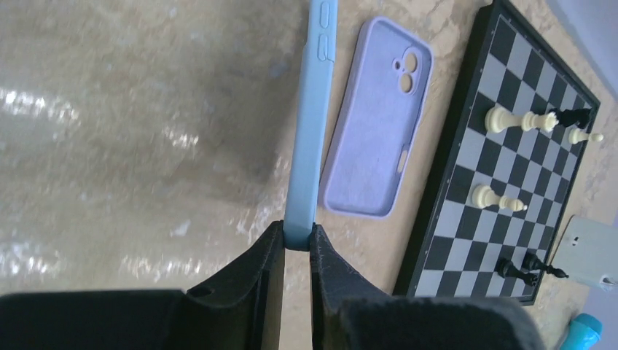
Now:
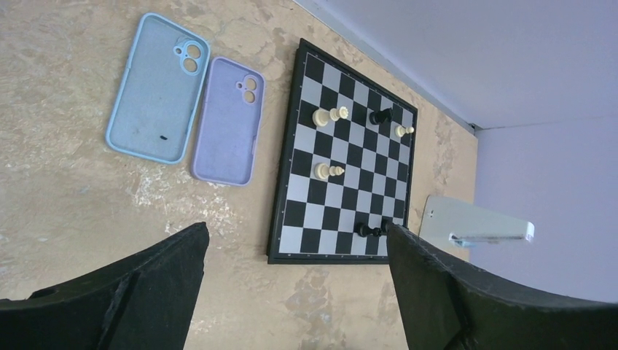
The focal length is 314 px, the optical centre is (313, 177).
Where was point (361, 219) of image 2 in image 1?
[506, 254]
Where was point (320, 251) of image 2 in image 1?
[455, 296]
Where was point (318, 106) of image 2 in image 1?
[495, 102]
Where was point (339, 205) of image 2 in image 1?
[487, 239]
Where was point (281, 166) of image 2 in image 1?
[431, 186]
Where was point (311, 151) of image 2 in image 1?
[474, 167]
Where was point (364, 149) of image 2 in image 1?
[531, 161]
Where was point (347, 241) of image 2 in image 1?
[484, 283]
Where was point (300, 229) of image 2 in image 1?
[440, 272]
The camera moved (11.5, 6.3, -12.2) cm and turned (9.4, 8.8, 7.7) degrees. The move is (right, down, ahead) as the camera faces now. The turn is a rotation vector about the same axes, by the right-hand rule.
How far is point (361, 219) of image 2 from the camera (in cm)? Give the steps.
Same point in image 1: (506, 254)
Lens distortion: small
With the camera's turn undone = (506, 254) rotated by (-9.4, -8.8, -7.7) degrees = (463, 279)
Disparity in x = 463 − 361 = 102 px
Pixels from centre = 463 − 313 = 150 px
Depth = (focal length × move right − pixels from centre × move ahead) ÷ disparity = (314 × 11.5 − 150 × (-12.2)) ÷ 102 = (3611 − (-1830)) ÷ 102 = 5441 ÷ 102 = 53.3 cm
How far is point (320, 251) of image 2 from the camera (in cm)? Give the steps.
Same point in image 1: (455, 296)
Lens distortion: small
With the camera's turn undone = (455, 296) rotated by (-9.4, -8.8, -7.7) degrees = (426, 332)
Disparity in x = 426 − 320 = 106 px
Pixels from centre = 426 − 313 = 113 px
Depth = (focal length × move right − pixels from centre × move ahead) ÷ disparity = (314 × 11.5 − 113 × (-12.2)) ÷ 106 = (3611 − (-1378.6)) ÷ 106 = 4989.6 ÷ 106 = 47.1 cm
